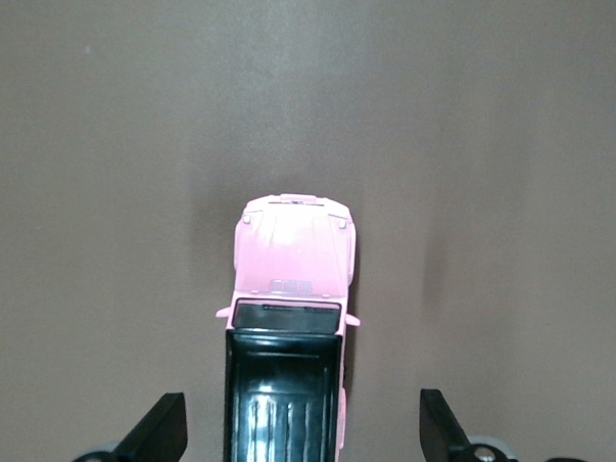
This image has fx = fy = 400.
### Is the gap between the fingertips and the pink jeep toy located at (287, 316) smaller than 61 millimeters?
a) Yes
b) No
a

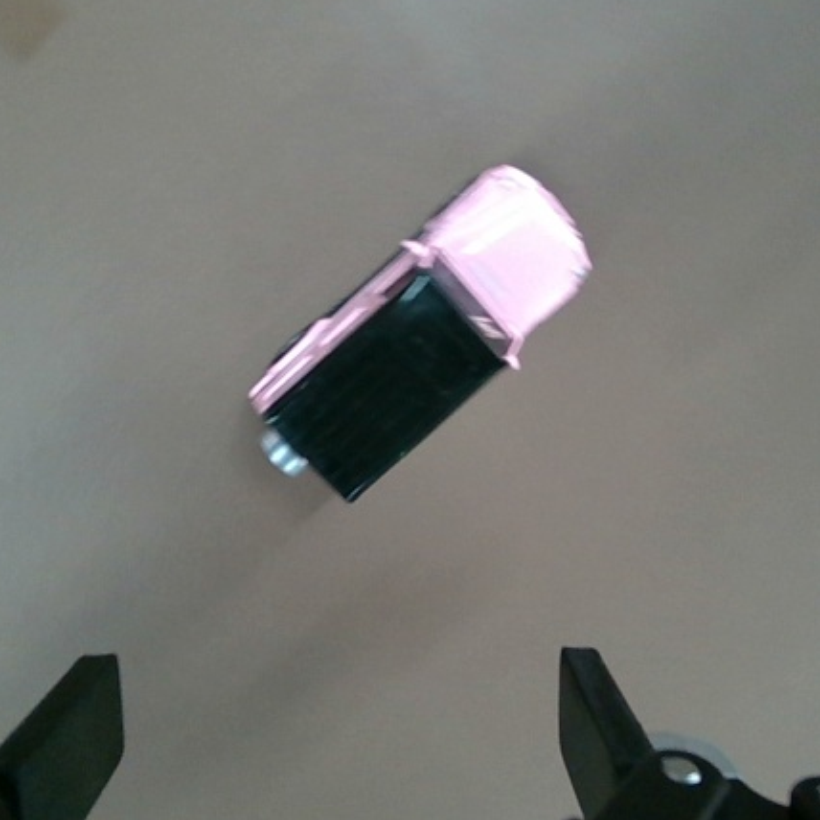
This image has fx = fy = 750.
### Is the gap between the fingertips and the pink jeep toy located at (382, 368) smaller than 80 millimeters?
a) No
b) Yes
a

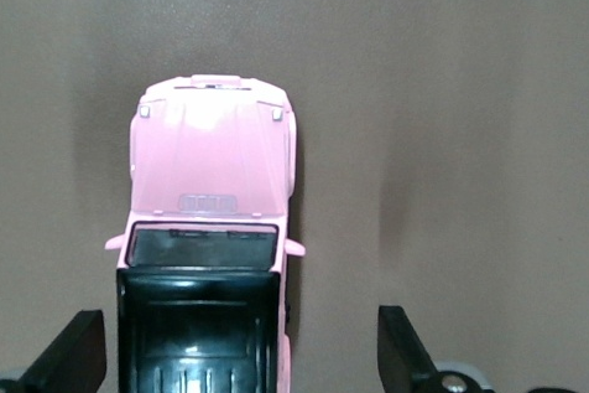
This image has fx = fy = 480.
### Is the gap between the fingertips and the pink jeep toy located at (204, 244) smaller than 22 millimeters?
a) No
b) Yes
a

